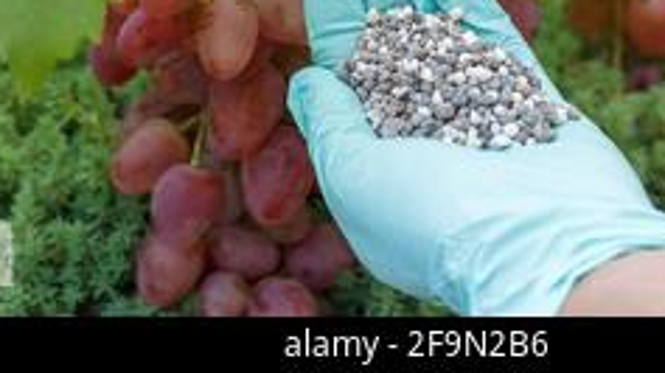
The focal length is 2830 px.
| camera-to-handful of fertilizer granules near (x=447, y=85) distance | 107 centimeters |
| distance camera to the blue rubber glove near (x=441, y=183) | 102 centimeters |
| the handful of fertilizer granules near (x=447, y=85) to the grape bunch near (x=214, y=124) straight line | 11 centimeters |
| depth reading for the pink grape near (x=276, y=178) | 113 centimeters |
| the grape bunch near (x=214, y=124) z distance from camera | 113 centimeters |
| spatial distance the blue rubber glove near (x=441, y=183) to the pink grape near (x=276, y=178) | 13 centimeters |
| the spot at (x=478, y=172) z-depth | 103 centimeters |
